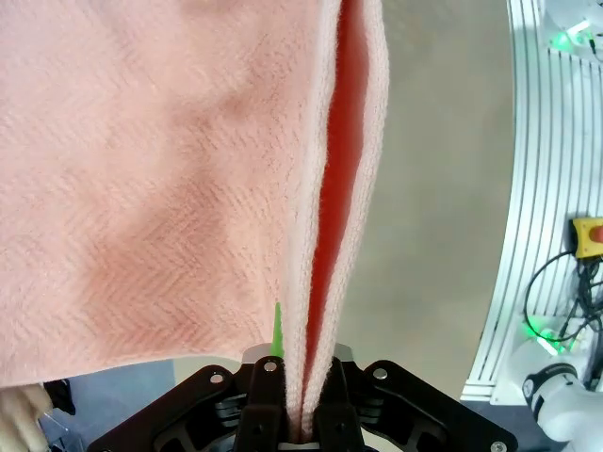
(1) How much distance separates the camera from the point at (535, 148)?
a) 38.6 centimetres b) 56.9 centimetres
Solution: b) 56.9 centimetres
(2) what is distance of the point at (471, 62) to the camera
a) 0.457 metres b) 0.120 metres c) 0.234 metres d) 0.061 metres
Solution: a) 0.457 metres
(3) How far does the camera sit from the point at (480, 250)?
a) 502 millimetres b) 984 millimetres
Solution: a) 502 millimetres
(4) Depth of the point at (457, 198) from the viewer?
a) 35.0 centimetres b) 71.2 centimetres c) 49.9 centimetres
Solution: c) 49.9 centimetres
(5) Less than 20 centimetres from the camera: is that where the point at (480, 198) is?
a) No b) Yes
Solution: a) No
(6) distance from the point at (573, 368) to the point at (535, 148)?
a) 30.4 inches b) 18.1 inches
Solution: b) 18.1 inches
